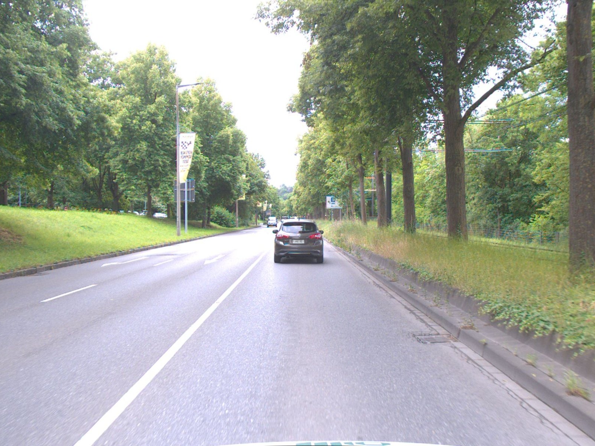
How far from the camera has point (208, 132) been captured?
70.2 meters

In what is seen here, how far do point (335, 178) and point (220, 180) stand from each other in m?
24.7

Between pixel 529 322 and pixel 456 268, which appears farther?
pixel 456 268

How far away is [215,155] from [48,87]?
47.5m

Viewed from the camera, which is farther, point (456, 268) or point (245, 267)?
point (245, 267)

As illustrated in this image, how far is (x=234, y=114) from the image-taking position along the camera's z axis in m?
70.6

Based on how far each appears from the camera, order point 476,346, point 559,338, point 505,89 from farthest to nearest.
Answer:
1. point 505,89
2. point 476,346
3. point 559,338

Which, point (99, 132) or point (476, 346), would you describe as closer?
point (476, 346)

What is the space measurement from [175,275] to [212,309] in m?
6.58

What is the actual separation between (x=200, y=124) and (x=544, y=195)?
3951 cm

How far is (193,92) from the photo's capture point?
7119 centimetres

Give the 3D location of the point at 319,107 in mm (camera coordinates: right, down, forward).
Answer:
(976, -4901, 26599)

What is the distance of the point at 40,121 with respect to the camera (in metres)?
22.6

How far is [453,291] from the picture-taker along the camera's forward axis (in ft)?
32.8

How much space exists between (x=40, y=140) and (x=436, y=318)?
21.7 m

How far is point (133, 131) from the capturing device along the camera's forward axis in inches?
2224

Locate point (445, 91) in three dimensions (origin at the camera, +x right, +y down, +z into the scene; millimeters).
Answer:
(4412, -3715, 17739)

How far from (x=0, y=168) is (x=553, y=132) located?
31186 millimetres

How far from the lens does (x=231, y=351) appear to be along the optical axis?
280 inches

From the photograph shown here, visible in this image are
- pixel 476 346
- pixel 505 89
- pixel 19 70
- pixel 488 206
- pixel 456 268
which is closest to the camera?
pixel 476 346

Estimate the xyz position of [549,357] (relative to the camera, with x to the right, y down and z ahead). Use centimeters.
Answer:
(256, 130, 604)

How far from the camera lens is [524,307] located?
289 inches

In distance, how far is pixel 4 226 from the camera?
2824 centimetres
